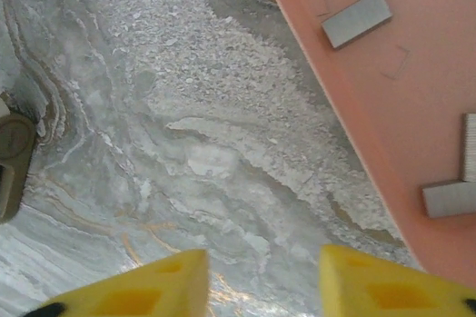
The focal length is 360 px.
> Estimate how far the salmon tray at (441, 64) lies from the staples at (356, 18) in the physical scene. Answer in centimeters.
3.7 centimeters
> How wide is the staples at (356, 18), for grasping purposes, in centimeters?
1.2 centimeters
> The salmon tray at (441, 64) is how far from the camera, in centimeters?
13.7 centimeters
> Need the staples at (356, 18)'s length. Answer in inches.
1.0 inches
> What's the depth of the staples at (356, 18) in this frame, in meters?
0.140 meters
